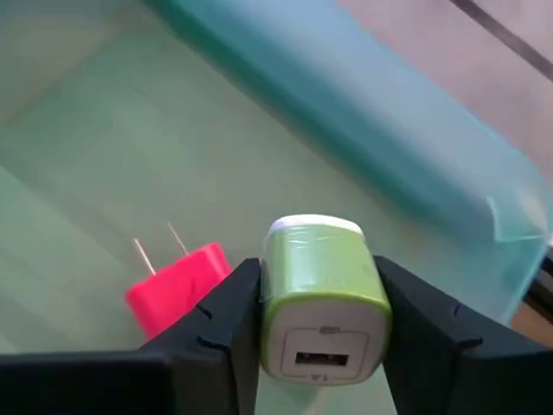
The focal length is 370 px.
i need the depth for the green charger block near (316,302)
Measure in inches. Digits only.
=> 3.1
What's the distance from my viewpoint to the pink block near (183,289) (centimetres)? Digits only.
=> 11.1
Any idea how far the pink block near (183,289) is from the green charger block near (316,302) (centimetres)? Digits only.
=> 4.9
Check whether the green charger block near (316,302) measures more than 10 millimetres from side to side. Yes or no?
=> Yes
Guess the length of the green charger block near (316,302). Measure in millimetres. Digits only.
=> 43
